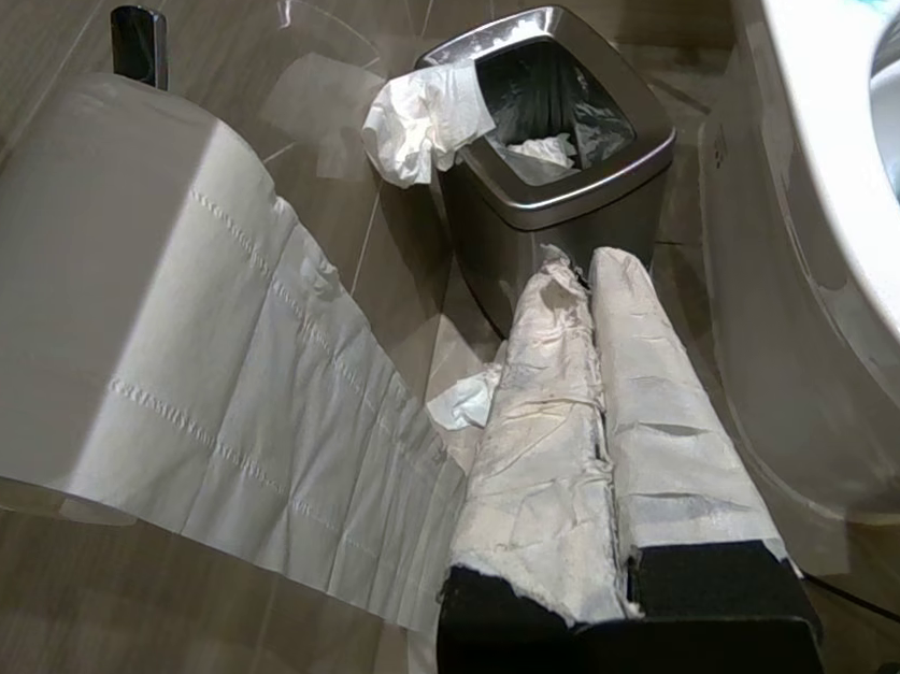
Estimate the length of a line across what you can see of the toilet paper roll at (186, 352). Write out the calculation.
True size: about 10.8 cm
Opposite edges: (138, 518), (247, 143)
Size in pixels = sqrt((247 - 138)^2 + (518 - 143)^2) = 391 px
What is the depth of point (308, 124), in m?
0.470
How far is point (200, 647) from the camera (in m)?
0.378
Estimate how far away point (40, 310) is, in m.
0.158
